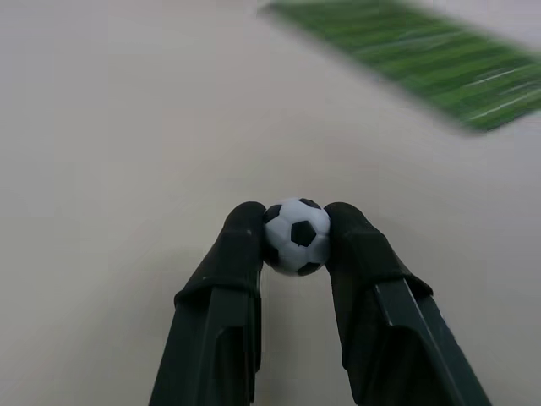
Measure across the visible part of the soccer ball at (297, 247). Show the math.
True span ≈ 2.0 cm
Opposite edges: (297, 199), (297, 275)
Span in the image = 275 - 199 = 76 px
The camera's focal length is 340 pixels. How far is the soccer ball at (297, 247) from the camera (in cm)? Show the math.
Depth = focal length * true span / span in the image = 340 * 2.0 / 76 = 8.9 cm
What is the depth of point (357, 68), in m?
0.24
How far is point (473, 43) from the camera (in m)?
0.30
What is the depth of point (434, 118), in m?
0.20
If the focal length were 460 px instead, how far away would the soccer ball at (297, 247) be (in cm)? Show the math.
Depth = focal length * true span / span in the image = 460 * 2.0 / 76 = 12.1 cm
